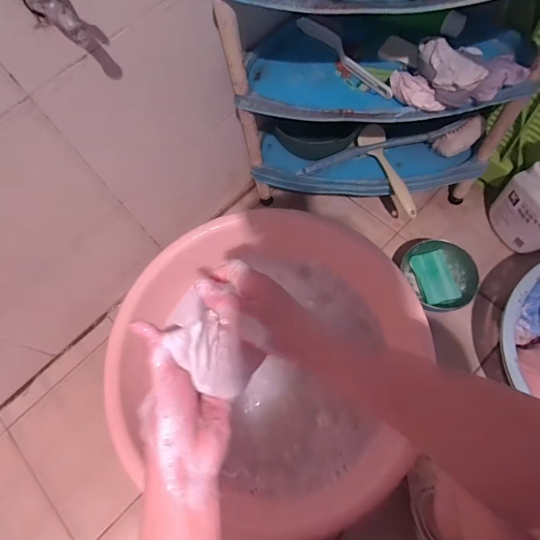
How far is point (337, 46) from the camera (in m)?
0.649
